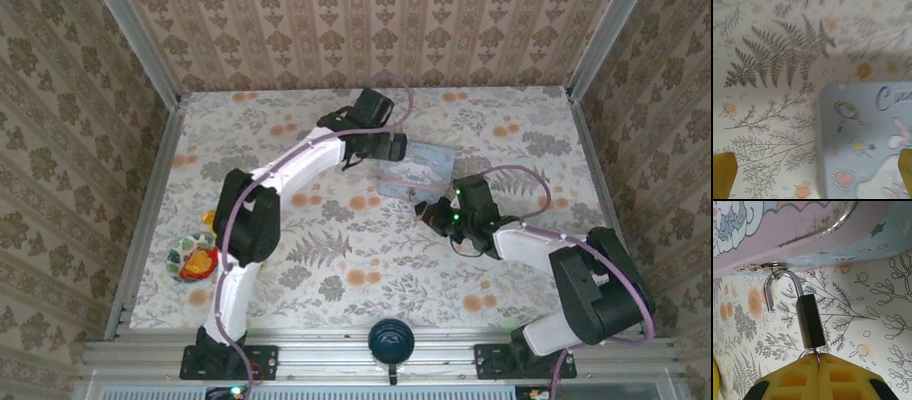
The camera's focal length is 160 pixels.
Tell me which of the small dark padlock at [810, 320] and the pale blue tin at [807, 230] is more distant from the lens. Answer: The small dark padlock
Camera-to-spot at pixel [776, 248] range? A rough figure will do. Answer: ~0.07 meters
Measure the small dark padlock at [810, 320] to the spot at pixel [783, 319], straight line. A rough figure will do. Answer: ~0.11 meters
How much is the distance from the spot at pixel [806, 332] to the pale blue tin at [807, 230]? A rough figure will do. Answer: ~0.06 meters
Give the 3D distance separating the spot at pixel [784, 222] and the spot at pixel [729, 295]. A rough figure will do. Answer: ~0.29 meters
